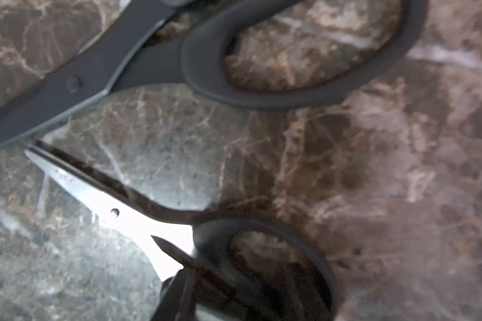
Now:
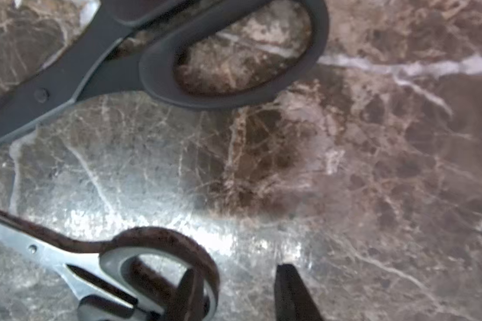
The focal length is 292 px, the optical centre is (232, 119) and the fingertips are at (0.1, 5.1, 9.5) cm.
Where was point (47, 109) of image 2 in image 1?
[79, 100]
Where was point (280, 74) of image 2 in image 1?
[352, 69]
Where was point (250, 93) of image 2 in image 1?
[312, 92]
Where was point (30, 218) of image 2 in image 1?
[58, 219]
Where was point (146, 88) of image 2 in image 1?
[187, 81]
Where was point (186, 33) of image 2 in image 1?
[238, 15]
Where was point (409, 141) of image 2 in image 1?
out of view
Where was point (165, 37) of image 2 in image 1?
[213, 19]
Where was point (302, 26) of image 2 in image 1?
[386, 8]
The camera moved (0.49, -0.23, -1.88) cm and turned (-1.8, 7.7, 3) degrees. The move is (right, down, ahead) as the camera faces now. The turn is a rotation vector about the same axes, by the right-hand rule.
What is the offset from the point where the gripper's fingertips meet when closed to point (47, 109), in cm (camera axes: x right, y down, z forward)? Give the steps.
Same point in image 1: (79, 100)
Lens distortion: small
Without the rotation = (79, 100) rotated by (1.8, -7.7, -3) degrees = (23, 99)
Shift in x = 23 − 47 = -24 px
Pixels from centre = 23 − 232 = -209 px
Depth = (focal length × move right − pixels from centre × move ahead) ÷ shift = (292 × 0.49 − (-209) × (-1.88)) ÷ (-24) = (143.08 − 392.92) ÷ (-24) = -249.84 ÷ (-24) = 10.4 cm
Right of the camera = (x − centre x) × depth ÷ focal length = (47 − 232) × 10.4 ÷ 292 = -6.6 cm
Down from the camera = (y − centre y) × depth ÷ focal length = (109 − 119) × 10.4 ÷ 292 = -0.4 cm
From the fingertips = (right, down, depth) − fingertips = (-6.6, -0.4, 10.4) − (0.1, 5.1, 9.5) = (-6.7, -5.5, 0.9) cm
Would closing now pinch that exact spot? no
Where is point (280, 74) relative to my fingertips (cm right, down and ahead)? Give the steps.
Same point in image 1: (352, 69)
Lens distortion: small
Without the rotation = (352, 69) rotated by (1.8, -7.7, -3) degrees = (306, 57)
Shift in x = 306 − 280 = 26 px
Pixels from centre = 306 − 232 = 74 px
Depth = (focal length × move right − pixels from centre × move ahead) ÷ shift = (292 × 0.49 − 74 × (-1.88)) ÷ 26 = (143.08 − (-139.12)) ÷ 26 = 282.2 ÷ 26 = 10.9 cm
Right of the camera = (x − centre x) × depth ÷ focal length = (280 − 232) × 10.9 ÷ 292 = 1.8 cm
Down from the camera = (y − centre y) × depth ÷ focal length = (74 − 119) × 10.9 ÷ 292 = -1.7 cm
From the fingertips = (right, down, depth) − fingertips = (1.8, -1.7, 10.9) − (0.1, 5.1, 9.5) = (1.7, -6.8, 1.4) cm
Would closing now pinch that exact spot? no
